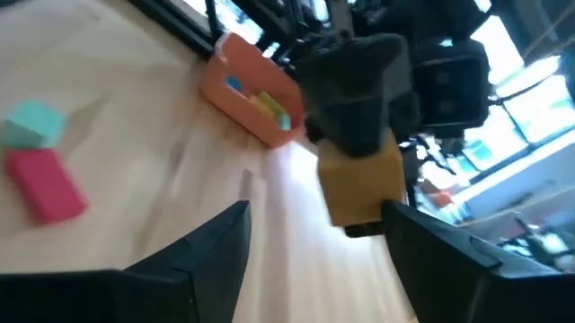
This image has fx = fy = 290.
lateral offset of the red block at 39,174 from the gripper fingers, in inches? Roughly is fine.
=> 8 in to the left
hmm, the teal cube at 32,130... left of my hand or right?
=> Left
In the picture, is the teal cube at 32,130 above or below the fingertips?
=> Above
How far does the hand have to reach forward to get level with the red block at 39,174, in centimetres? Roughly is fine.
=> ~11 cm
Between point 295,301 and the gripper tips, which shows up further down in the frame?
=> Point 295,301
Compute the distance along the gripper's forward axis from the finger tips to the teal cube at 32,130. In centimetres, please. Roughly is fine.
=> ~12 cm
